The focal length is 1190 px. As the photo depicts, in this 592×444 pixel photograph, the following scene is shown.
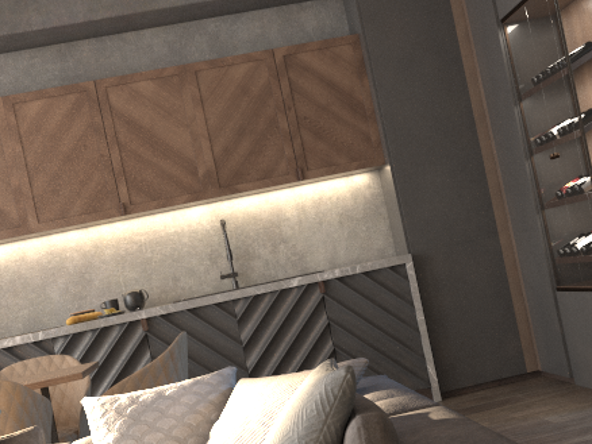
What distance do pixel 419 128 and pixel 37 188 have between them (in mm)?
2413

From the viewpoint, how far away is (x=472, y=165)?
7622 millimetres

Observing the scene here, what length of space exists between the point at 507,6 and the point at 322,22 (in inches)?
66.8

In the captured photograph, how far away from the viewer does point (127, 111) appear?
7648 mm

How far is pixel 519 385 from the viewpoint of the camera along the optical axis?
7.39 m

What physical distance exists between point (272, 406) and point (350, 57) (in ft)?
14.7

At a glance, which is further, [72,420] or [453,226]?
[453,226]

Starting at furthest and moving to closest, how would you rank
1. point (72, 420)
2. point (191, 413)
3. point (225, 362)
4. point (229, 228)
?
point (229, 228)
point (225, 362)
point (72, 420)
point (191, 413)

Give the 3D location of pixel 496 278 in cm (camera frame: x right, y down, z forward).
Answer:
(129, 36, 759)

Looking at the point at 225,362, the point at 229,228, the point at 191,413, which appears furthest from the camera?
the point at 229,228

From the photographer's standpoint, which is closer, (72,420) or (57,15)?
(72,420)

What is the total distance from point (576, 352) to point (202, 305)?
2281mm

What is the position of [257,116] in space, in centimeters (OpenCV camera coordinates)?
(-24, -67, 771)

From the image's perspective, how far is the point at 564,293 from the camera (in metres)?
6.75

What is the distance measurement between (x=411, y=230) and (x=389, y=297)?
0.46 m

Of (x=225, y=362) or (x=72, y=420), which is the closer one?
(x=72, y=420)

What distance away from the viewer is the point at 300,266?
26.3 feet

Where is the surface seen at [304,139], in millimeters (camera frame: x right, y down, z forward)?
(61, -527, 7716)

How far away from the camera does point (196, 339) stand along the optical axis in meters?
7.36

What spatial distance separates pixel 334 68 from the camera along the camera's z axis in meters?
7.76

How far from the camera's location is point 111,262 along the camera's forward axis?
7929 mm

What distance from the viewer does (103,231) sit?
7.94 m

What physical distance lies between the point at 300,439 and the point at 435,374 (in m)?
4.99
